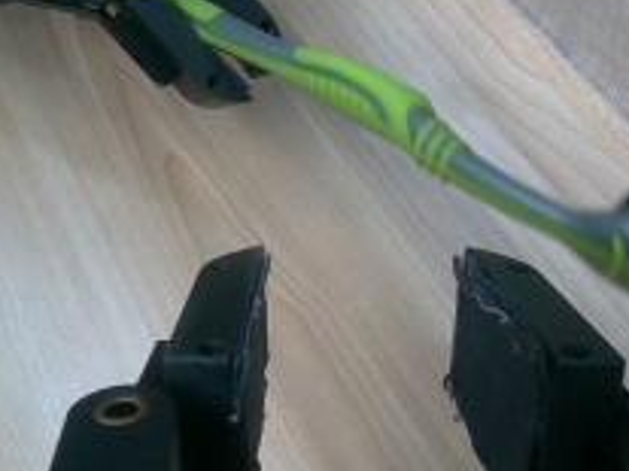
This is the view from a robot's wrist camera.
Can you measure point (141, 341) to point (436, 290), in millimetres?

~100 millimetres

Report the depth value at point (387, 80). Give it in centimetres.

~13.3 centimetres

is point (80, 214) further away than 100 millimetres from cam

Yes

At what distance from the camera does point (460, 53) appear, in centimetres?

~25.4 centimetres

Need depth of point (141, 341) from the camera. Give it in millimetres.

~220 millimetres

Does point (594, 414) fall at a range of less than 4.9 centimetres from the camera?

No

